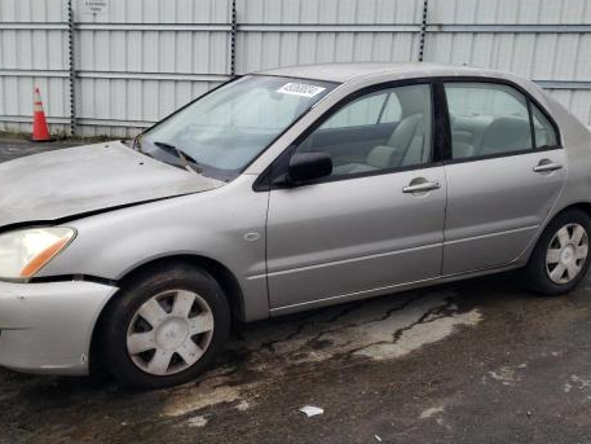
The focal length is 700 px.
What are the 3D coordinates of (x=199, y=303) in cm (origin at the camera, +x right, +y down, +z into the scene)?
(-47, 40, 342)

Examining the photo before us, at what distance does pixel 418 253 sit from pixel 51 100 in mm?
10625

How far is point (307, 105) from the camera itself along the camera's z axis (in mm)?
3888

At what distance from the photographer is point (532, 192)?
4462mm

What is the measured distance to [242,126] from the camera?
4.03 metres

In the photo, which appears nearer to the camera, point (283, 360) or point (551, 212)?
point (283, 360)

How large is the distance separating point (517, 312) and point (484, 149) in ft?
3.62

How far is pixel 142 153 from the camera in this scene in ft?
13.6

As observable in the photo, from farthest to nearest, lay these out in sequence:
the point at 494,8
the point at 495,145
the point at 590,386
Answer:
the point at 494,8
the point at 495,145
the point at 590,386

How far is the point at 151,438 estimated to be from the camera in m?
3.02

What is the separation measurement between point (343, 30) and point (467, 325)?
26.7ft

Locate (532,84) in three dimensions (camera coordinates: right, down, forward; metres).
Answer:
(1.56, -0.90, 4.69)

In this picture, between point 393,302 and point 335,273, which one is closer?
point 335,273

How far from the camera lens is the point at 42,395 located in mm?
3366

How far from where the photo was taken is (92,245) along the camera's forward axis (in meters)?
3.10

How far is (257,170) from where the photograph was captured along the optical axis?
3.58 metres

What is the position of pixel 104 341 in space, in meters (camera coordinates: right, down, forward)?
(-0.88, 0.55, 3.21)

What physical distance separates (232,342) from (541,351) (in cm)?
177

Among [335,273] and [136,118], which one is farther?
[136,118]

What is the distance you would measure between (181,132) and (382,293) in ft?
5.10

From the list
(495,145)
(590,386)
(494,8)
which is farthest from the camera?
(494,8)

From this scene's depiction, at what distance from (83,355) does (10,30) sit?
11.4 metres

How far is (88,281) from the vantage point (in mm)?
3107
